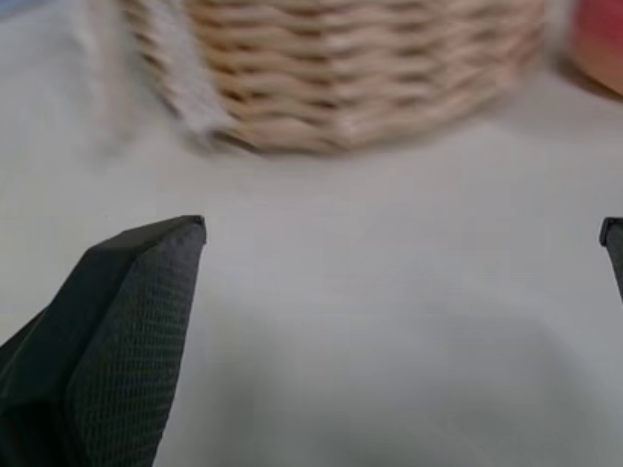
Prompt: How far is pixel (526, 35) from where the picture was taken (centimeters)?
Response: Somewhere near 22.5 cm.

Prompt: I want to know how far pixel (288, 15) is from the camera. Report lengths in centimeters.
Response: 18.8 cm from the camera.

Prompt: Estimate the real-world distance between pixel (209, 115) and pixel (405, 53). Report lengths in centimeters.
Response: I get 7.4 cm.

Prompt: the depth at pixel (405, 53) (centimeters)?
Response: I'd estimate 20.0 cm.

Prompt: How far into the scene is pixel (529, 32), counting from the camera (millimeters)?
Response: Close to 226 mm.

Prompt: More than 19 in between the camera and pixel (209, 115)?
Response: no

